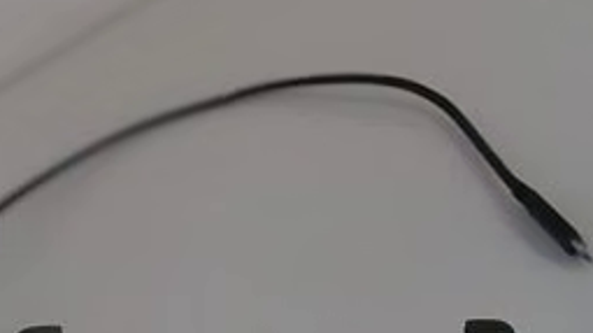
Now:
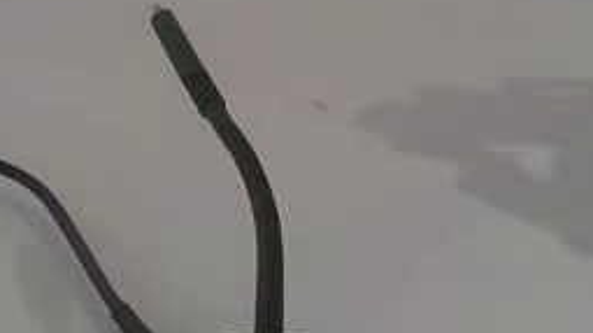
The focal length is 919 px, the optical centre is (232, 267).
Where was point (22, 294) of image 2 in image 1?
[435, 179]
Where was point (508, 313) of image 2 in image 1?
out of view
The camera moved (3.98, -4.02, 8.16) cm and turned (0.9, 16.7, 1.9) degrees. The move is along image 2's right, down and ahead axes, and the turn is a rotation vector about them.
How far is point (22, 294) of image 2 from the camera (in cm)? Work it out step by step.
Match in image 1: (435, 179)
Lens distortion: small
Without the rotation = (435, 179) rotated by (-0.9, -16.7, -1.9) degrees = (161, 193)
Parallax in x = 161 - 22 = 139 px
Pixels from centre = 161 - 232 = -71 px
Depth = (focal length * move right - pixels from centre * move ahead) / parallax = (919 * 3.98 - (-71) * 8.16) / 139 = (3657.62 - (-579.36)) / 139 = 4236.98 / 139 = 30.5 cm
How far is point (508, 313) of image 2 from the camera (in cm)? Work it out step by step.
Match in image 1: out of view, so can't triangulate
Depth by eye ≈ 27.9 cm
